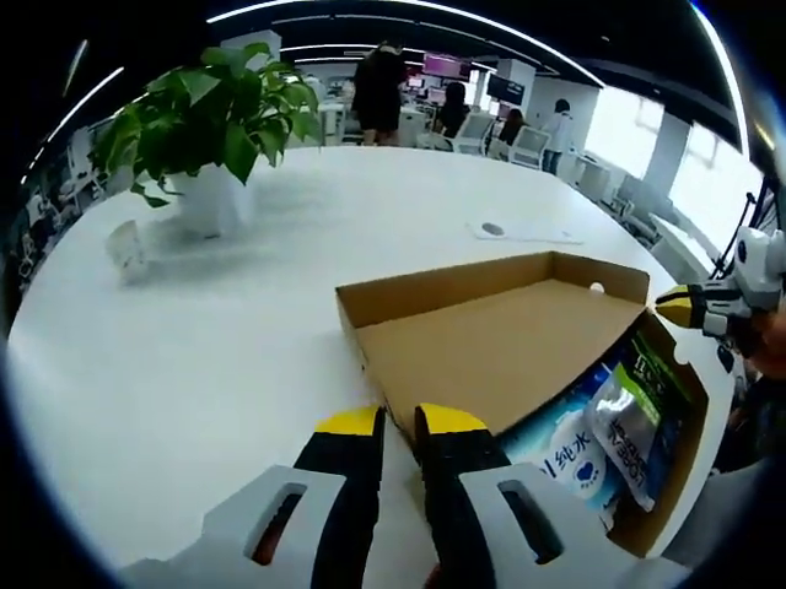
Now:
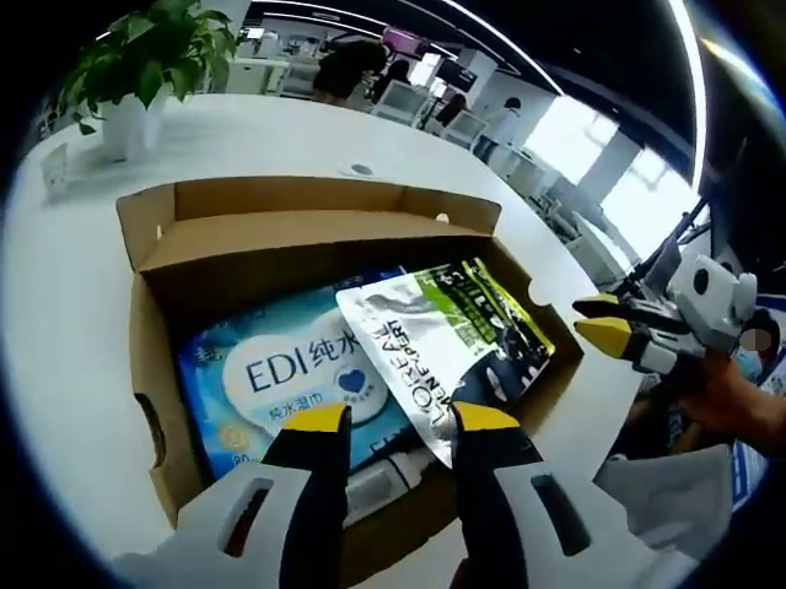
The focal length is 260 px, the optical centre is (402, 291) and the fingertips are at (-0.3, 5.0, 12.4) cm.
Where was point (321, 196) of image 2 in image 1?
[490, 282]
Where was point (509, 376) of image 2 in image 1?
[670, 434]
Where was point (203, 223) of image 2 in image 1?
[388, 332]
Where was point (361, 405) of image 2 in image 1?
[591, 487]
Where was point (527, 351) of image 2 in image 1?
[676, 407]
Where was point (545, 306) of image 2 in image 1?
[686, 364]
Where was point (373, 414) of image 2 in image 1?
[598, 490]
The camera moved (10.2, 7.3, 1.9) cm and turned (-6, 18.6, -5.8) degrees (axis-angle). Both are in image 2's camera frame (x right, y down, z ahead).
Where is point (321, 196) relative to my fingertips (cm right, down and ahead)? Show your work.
Same point in image 1: (490, 282)
Lens distortion: too large to triangulate
Depth by eye ≈ 27.4 cm
Right of the camera ≈ -9.3 cm
Down from the camera ≈ -10.9 cm
Offset = (right, down, depth) − fingertips = (-9.3, -10.9, 27.4) − (-0.3, 5.0, 12.4) = (-9.0, -15.9, 15.0) cm
Between the fingers? no
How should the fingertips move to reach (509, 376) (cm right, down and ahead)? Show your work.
Same point in image 1: (670, 434)
Lens distortion: too large to triangulate
Depth by eye ≈ 16.4 cm
Right of the camera ≈ 7.4 cm
Down from the camera ≈ 5.9 cm
Offset = (right, down, depth) − fingertips = (7.4, 5.9, 16.4) − (-0.3, 5.0, 12.4) = (7.7, 0.9, 4.0) cm
Between the fingers? no
